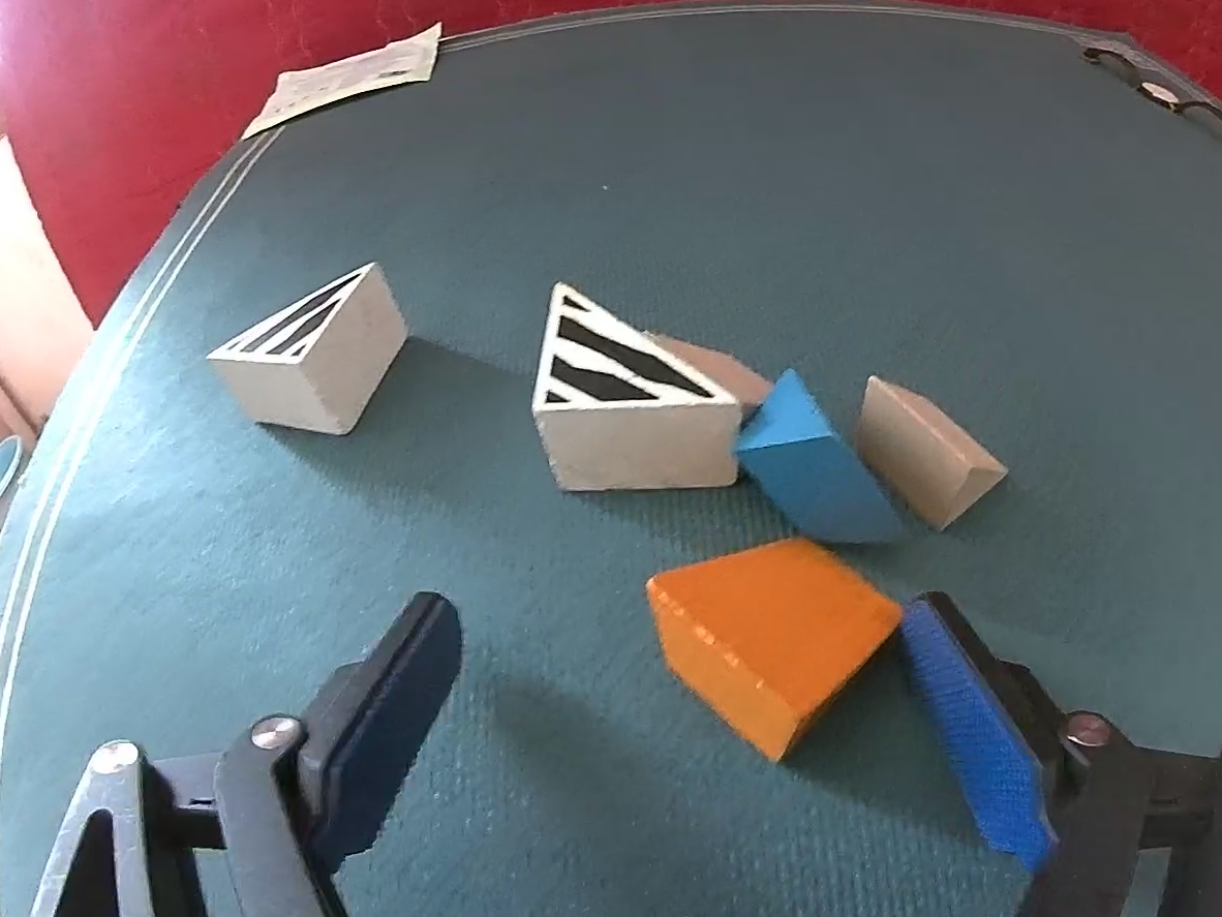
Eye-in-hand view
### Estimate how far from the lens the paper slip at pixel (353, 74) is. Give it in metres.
0.36 m.

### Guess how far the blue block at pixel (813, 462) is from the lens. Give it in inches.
5 in.

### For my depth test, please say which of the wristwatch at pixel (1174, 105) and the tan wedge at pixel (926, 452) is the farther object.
The wristwatch.

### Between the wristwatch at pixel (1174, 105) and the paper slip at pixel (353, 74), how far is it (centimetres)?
58 cm.

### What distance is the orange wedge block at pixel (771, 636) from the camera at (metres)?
0.10 m.

